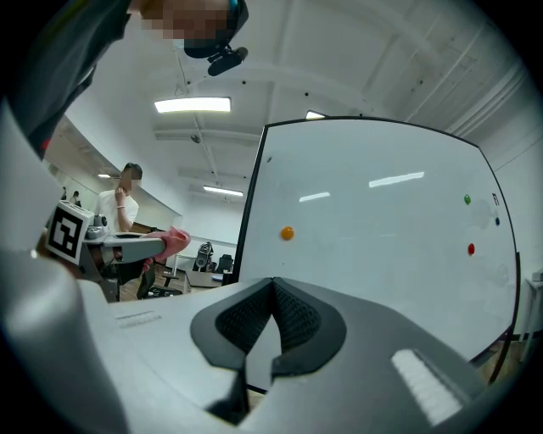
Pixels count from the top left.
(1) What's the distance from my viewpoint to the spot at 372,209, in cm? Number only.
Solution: 25.9
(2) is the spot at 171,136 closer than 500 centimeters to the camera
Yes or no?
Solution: Yes
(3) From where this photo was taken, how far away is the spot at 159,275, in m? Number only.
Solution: 3.072
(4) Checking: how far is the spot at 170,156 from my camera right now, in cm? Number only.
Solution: 302.5
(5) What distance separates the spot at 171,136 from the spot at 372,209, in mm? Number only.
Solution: 3911
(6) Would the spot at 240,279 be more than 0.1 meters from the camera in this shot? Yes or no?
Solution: Yes
